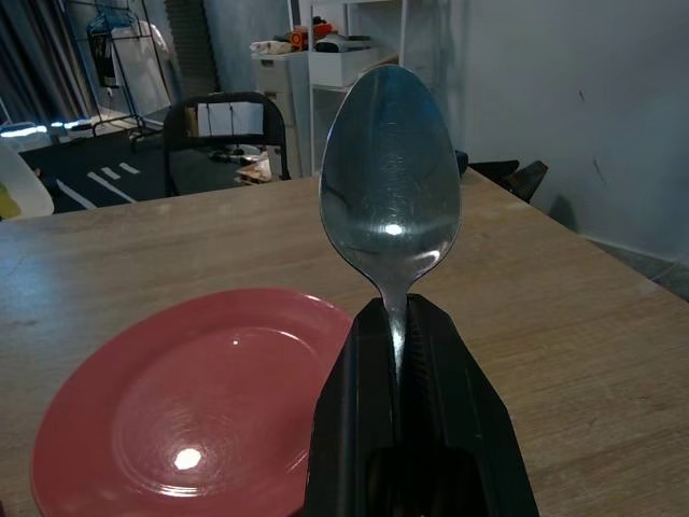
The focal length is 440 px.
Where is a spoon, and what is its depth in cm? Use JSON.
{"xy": [389, 189], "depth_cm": 12.2}
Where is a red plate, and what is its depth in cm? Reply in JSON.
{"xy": [194, 416], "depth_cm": 27.8}
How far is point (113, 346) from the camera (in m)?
0.33
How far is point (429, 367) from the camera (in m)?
0.07
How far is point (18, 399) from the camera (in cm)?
30.2
